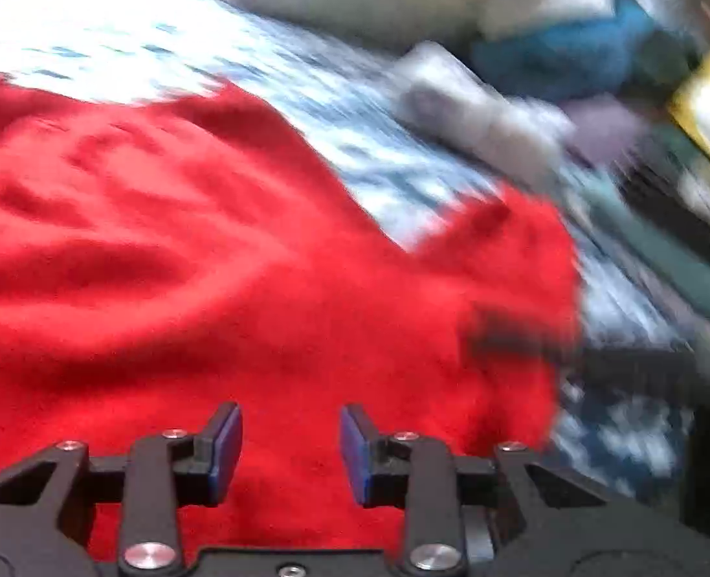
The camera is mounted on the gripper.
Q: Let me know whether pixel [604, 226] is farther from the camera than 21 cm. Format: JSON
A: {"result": true}
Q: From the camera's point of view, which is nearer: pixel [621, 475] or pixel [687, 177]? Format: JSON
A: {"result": "pixel [621, 475]"}
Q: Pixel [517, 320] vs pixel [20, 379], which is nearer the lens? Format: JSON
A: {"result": "pixel [20, 379]"}
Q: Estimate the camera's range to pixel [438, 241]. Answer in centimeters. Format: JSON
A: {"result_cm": 31.1}
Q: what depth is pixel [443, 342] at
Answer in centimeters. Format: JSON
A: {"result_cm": 24.1}
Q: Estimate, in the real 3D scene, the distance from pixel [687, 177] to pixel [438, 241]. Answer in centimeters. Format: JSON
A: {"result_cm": 28.8}
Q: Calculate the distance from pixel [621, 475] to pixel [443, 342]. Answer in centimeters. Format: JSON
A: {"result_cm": 13.2}
